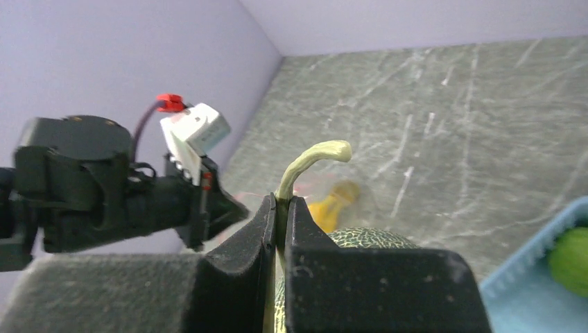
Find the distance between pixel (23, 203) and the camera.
22.0 cm.
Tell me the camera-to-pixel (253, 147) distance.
81.7 cm.
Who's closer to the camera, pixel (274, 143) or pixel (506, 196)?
Pixel (506, 196).
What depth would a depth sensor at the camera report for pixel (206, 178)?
30.4 cm.
